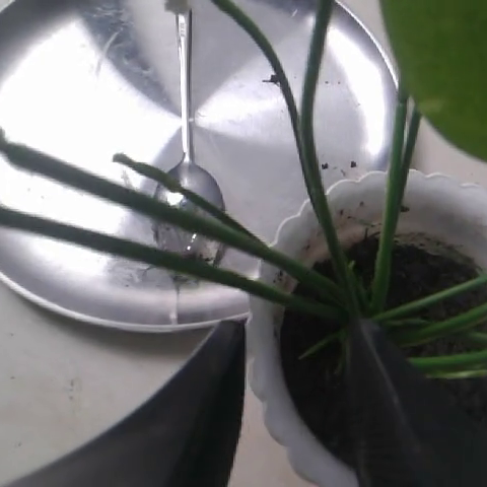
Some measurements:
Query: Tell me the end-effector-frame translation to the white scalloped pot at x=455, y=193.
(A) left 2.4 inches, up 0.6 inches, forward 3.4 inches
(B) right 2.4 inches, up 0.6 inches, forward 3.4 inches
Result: (B)
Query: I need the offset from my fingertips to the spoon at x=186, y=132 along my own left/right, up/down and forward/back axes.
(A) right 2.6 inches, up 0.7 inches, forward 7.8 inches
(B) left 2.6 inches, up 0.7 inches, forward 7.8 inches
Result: (B)
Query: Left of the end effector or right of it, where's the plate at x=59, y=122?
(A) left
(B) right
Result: (A)
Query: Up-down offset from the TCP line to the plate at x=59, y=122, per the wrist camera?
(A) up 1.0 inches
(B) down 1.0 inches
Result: (A)
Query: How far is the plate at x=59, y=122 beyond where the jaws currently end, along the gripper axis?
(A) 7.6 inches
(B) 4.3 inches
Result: (A)
